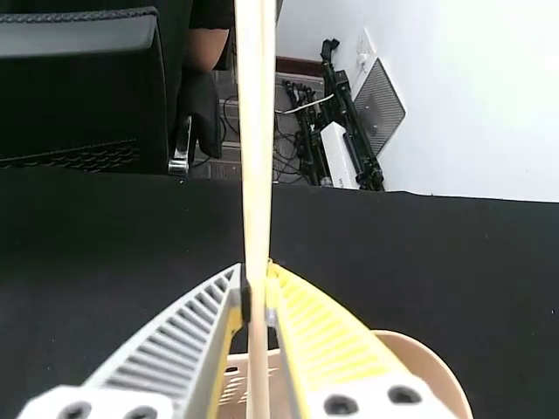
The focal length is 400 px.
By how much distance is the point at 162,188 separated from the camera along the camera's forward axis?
0.423 metres

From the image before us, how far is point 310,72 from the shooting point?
76.61 inches

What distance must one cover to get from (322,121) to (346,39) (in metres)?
0.347

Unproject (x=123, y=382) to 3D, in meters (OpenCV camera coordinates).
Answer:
(-0.029, 0.035, 0.078)

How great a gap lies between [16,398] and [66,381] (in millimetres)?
35

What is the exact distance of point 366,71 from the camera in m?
1.495

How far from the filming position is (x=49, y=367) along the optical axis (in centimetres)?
31.0

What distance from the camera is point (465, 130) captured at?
3.300 feet

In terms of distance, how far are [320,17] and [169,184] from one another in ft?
5.104

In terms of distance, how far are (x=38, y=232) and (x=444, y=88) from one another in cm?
104.4

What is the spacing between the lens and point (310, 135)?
1.697 m

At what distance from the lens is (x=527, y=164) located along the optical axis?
2.730 feet

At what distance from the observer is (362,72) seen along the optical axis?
152.8cm

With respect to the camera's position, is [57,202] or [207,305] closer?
[207,305]

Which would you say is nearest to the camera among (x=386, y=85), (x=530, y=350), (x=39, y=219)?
(x=39, y=219)

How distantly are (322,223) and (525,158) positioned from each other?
0.624 m

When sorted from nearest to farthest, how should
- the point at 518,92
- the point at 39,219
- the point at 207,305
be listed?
the point at 207,305 → the point at 39,219 → the point at 518,92

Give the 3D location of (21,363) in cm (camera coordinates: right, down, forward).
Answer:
(-19.2, 12.3, 30.7)

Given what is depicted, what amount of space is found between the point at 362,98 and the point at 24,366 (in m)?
1.442

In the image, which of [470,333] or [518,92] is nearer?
[470,333]

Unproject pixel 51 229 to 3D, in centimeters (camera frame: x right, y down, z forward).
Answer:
(-20.4, 2.3, 37.2)

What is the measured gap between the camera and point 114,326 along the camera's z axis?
0.337 m
